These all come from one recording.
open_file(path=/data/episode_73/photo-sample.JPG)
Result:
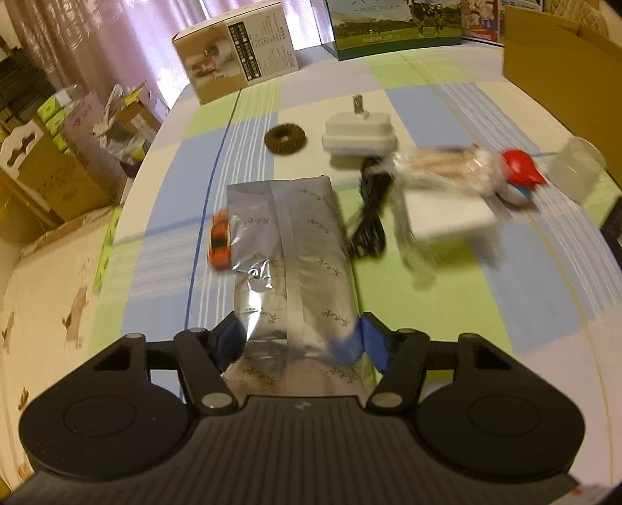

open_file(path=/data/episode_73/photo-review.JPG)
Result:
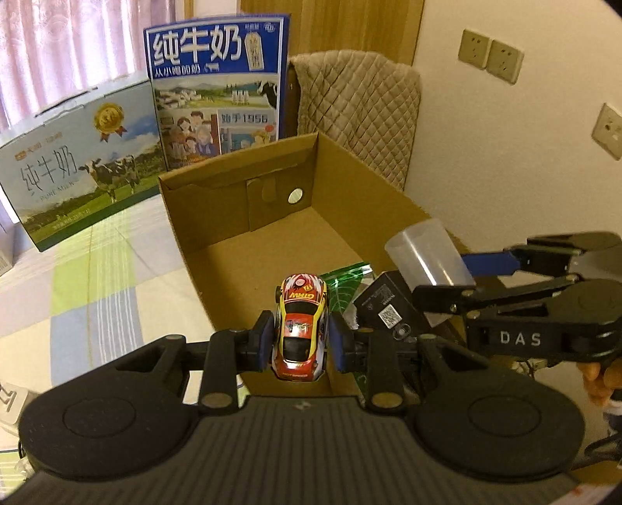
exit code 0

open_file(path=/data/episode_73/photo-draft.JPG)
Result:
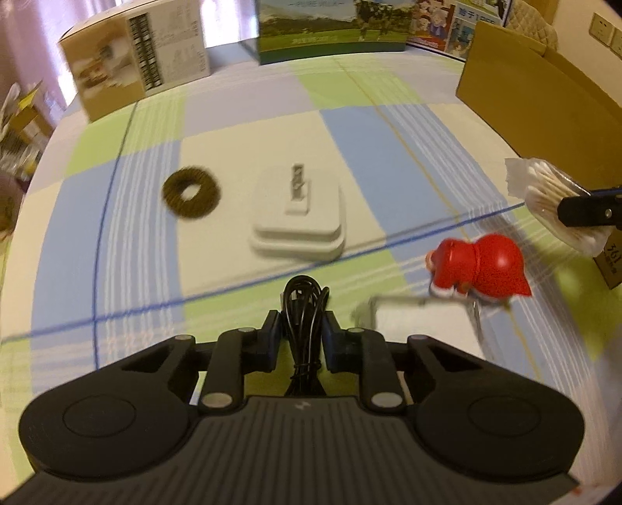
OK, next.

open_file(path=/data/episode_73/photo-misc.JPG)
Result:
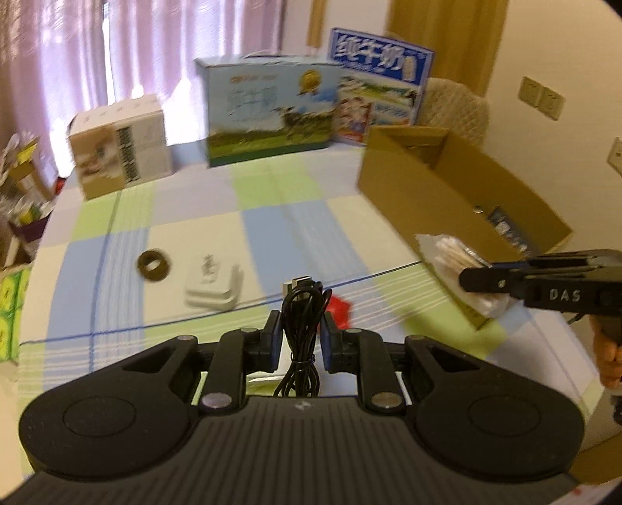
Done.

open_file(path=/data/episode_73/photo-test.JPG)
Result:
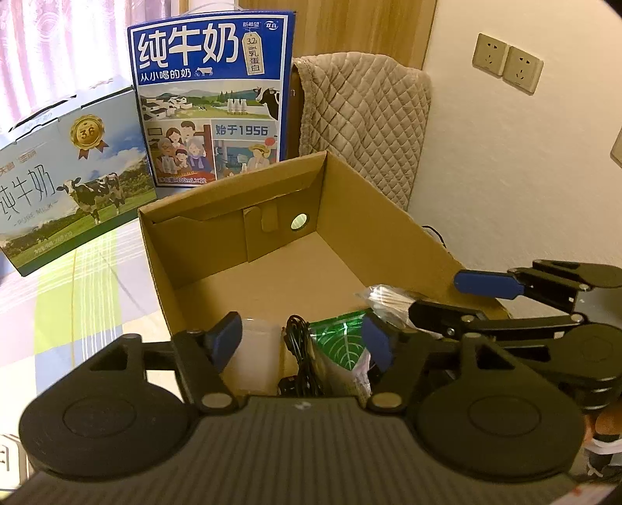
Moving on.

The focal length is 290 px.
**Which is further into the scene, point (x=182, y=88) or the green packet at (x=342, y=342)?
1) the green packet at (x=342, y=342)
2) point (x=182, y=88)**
2

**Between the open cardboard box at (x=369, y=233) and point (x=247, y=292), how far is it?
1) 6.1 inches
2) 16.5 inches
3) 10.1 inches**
1

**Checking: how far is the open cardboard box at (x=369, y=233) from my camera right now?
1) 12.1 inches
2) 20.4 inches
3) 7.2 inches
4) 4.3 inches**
1

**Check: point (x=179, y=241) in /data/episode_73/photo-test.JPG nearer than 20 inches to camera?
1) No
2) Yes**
2

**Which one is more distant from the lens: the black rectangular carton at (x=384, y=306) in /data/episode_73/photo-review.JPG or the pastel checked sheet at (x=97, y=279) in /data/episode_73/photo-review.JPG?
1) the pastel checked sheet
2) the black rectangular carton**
1

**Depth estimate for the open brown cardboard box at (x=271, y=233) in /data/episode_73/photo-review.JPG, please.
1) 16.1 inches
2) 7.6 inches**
1

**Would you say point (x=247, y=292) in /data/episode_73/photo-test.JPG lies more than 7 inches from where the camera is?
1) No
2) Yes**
2

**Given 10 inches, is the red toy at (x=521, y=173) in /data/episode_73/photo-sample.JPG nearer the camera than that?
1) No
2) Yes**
2

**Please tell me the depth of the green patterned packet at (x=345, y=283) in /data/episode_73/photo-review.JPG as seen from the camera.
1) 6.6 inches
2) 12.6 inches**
2

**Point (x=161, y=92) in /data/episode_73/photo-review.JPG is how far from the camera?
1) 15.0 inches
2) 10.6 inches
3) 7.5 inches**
1

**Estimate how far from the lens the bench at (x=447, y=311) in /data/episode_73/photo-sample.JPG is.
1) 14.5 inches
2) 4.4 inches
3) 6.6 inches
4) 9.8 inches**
3

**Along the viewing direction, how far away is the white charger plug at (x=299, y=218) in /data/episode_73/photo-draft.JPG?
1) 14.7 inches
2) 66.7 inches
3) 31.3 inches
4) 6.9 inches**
4

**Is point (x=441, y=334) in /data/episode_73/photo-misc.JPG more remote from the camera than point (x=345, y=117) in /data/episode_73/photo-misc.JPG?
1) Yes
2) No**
2

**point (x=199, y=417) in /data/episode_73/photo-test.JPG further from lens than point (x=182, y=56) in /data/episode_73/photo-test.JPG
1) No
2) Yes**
1

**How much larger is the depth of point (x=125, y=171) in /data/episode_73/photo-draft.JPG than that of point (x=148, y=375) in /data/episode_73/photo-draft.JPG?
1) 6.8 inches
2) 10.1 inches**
1

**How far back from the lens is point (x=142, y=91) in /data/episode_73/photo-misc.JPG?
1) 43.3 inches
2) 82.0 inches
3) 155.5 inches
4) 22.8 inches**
1

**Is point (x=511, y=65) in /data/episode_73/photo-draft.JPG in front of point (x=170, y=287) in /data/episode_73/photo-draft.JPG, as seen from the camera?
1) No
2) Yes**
1

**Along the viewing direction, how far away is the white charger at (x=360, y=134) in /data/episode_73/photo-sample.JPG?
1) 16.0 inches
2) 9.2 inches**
2

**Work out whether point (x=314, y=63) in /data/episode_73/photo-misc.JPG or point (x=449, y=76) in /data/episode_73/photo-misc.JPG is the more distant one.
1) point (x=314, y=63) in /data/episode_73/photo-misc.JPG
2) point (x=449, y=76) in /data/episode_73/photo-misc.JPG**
2

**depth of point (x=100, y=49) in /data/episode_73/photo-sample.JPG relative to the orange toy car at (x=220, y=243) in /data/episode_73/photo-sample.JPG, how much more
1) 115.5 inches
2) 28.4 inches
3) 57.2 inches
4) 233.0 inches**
2

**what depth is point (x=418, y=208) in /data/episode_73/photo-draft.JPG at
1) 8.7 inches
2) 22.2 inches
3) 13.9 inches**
1

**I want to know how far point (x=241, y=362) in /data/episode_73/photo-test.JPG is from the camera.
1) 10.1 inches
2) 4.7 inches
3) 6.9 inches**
1

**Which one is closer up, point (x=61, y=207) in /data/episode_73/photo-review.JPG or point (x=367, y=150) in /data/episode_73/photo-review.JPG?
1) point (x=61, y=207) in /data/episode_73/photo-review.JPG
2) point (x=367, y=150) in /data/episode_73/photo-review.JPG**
1

